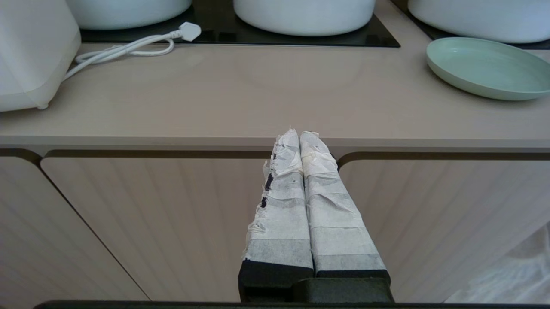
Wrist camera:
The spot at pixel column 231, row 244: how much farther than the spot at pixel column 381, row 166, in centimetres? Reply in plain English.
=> About 15.2 centimeters further away.
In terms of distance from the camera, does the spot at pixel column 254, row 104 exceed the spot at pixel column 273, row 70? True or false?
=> False.
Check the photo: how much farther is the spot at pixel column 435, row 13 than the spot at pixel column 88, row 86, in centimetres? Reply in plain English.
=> 17.8 centimeters more distance.
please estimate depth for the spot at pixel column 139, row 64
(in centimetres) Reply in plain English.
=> Close to 49.4 centimeters.
